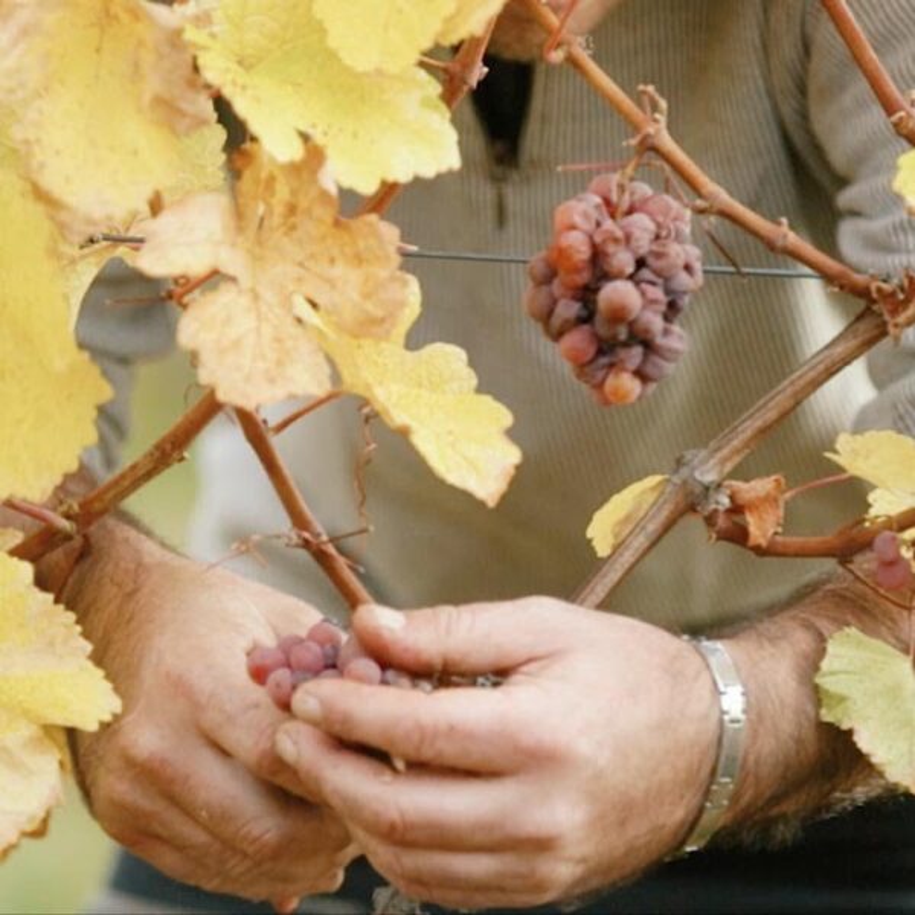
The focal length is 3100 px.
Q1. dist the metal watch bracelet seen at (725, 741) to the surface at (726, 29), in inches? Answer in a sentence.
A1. Measured in 3D, the distance from the metal watch bracelet seen at (725, 741) to the surface at (726, 29) is 18.0 in.

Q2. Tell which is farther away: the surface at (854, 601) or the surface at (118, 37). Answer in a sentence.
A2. Comparing how far the surface at (854, 601) and the surface at (118, 37) are from the camera, the farther is the surface at (854, 601).

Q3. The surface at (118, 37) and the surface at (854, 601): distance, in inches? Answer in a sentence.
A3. Going straight from the surface at (118, 37) to the surface at (854, 601) covers 16.4 in.

